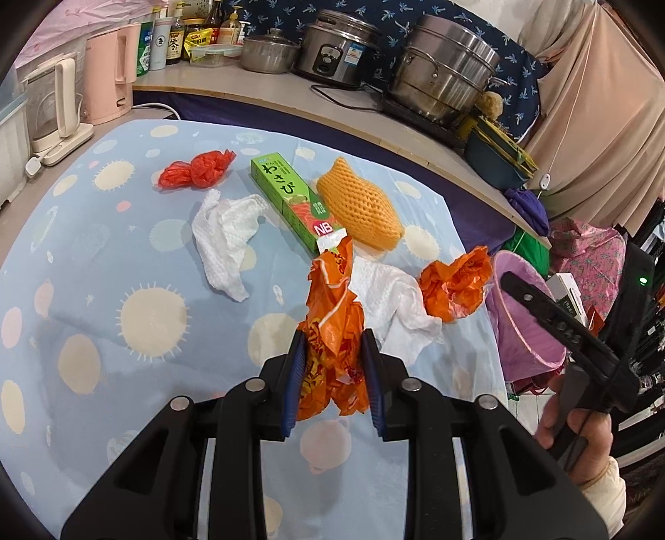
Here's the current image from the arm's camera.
So how far away from us is the surface at [428, 180] in this picture? I need it in mm.
Answer: 537
The red bag at [195, 175] is less than 170 millimeters from camera, true? (Y/N)
It may not be in the frame, in which case answer "N/A".
Answer: N
How far away from the viewer does the green wasabi box sit? I need it in mm. It may not be in the frame, in which case answer "N/A".
Answer: 264
Seen from the camera, which is farther off, the crumpled orange snack wrapper at [332, 327] or the surface at [474, 172]? It may not be in the frame, in which case answer "N/A".
Answer: surface at [474, 172]
Does the surface at [429, 178] appear deeper in the image than the surface at [519, 363]? (Y/N)
Answer: Y
